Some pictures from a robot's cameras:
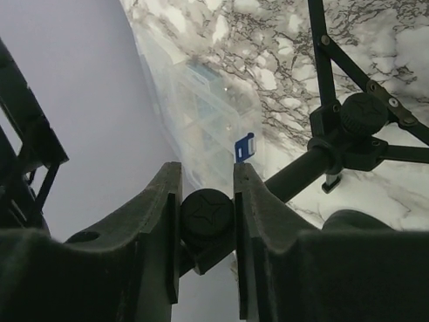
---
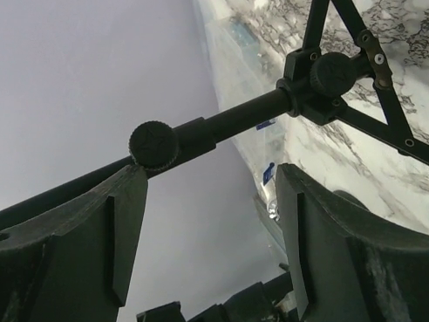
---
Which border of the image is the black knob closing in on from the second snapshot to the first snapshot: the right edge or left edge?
right edge

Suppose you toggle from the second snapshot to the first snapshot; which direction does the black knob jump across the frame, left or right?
right

